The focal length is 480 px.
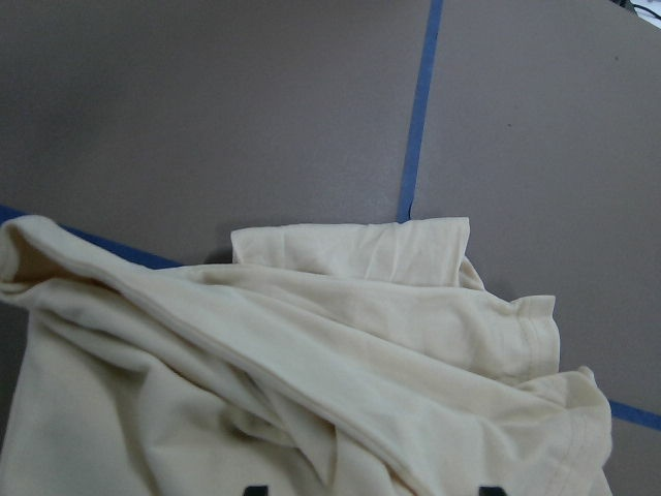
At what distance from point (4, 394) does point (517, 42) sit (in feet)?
1.380

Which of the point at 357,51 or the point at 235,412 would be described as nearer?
the point at 235,412

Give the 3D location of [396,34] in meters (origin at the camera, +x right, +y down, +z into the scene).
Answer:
(0.047, -0.155, 0.350)

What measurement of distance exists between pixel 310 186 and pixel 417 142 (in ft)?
0.290

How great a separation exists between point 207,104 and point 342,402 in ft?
0.593

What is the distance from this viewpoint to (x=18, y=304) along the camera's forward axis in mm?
187

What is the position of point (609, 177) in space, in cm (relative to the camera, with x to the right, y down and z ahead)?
(22.0, -5.5, 37.7)

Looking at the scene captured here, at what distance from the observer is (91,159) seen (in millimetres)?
241

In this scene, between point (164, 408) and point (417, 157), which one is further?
point (417, 157)

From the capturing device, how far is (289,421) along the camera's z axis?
201 millimetres

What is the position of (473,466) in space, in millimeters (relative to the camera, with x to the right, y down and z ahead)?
(65, 100, 218)

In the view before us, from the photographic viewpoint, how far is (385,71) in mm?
333

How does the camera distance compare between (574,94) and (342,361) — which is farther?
(574,94)

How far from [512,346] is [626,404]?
102 mm

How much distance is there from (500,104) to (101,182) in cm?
28.3

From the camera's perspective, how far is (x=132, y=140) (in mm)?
252

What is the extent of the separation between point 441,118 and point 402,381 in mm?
191

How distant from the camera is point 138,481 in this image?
7.44 inches

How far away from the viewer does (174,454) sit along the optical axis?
0.192 meters

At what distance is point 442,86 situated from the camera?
347 mm

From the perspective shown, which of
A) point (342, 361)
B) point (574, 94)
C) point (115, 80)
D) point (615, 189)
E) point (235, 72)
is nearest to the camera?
point (342, 361)

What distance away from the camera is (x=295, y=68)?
12.05 inches

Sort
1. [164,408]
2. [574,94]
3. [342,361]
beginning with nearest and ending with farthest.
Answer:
[164,408] → [342,361] → [574,94]
